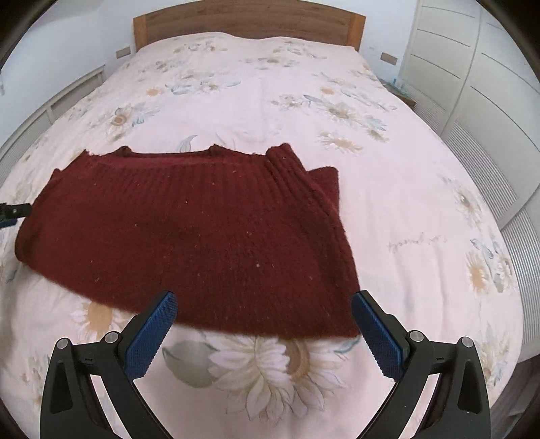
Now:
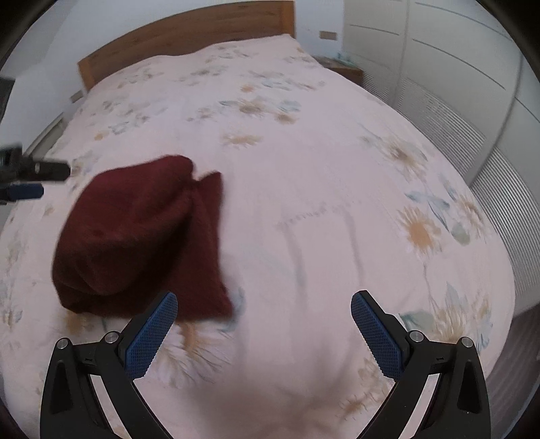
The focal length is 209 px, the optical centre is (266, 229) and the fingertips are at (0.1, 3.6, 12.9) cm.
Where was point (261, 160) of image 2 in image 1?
[367, 172]
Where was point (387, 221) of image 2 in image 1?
[461, 261]
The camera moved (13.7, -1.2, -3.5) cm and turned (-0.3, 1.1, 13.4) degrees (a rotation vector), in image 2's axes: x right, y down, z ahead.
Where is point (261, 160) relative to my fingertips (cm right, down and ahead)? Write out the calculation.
In image 1: (367, 172)
Lens distortion: too large to triangulate
Estimated depth ≈ 33.8 cm
Right of the camera ≈ -0.9 cm
Down from the camera ≈ -11.7 cm
From the fingertips = (right, down, depth) - fingertips = (-0.9, -11.7, 33.8) - (0.1, 3.6, 12.9) = (-1.0, -15.3, 20.9) cm
Between the fingers? no
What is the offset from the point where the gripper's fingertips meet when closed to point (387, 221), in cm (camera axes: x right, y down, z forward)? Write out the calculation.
In image 1: (461, 261)
Lens distortion: too large to triangulate
Estimated depth ≈ 26.1 cm
Right of the camera ≈ 17.3 cm
Down from the camera ≈ -1.2 cm
From the fingertips = (right, down, depth) - fingertips = (17.3, -1.2, 26.1) - (0.1, 3.6, 12.9) = (17.2, -4.8, 13.2) cm
Between the fingers? no
